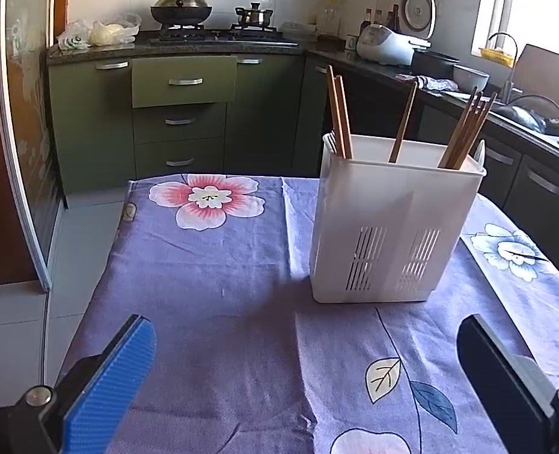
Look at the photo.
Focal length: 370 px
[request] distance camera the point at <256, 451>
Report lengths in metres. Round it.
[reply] 0.23 metres
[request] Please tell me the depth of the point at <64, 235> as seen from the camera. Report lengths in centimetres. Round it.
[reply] 155 centimetres
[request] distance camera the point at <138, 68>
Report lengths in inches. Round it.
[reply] 55 inches
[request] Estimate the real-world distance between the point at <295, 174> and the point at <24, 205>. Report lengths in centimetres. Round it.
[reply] 145 centimetres
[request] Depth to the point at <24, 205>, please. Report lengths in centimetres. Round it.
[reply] 104 centimetres
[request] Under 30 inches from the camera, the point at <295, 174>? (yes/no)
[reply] No
